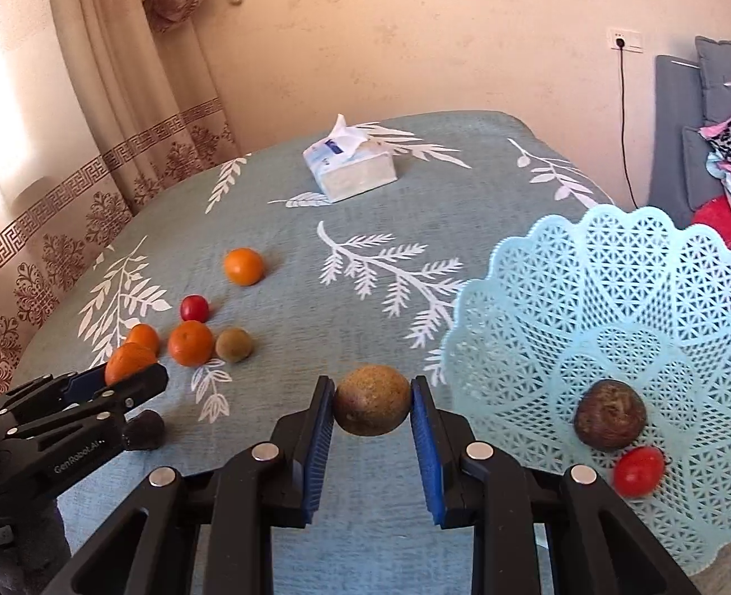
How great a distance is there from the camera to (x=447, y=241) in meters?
0.303

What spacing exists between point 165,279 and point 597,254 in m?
0.455

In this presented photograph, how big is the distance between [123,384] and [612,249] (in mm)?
316

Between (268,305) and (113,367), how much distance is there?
0.492 feet

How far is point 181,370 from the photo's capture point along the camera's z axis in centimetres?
26.3

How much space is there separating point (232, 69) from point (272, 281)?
42.86 inches

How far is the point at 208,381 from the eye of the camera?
0.815 ft

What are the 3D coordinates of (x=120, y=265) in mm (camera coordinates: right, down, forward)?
(-395, -52, 451)

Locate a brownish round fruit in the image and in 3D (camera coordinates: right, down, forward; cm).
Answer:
(371, 399), at (0.2, 3.3, 10.9)

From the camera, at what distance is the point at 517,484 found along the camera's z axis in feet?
0.204

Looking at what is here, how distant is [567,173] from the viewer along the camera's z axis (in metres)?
0.337

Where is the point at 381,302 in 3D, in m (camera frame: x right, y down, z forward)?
(0.012, 0.004, 0.267)

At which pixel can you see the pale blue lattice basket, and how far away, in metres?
(624, 282), 0.186 metres

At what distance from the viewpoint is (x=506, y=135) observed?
452mm

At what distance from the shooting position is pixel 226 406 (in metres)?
0.227

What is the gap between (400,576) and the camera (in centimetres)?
12.0

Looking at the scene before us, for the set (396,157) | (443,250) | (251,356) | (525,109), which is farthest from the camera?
(525,109)

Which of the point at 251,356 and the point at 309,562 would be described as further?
the point at 251,356

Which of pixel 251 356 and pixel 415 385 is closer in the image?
pixel 415 385

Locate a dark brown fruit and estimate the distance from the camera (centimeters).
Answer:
(610, 414), 12.7 centimeters
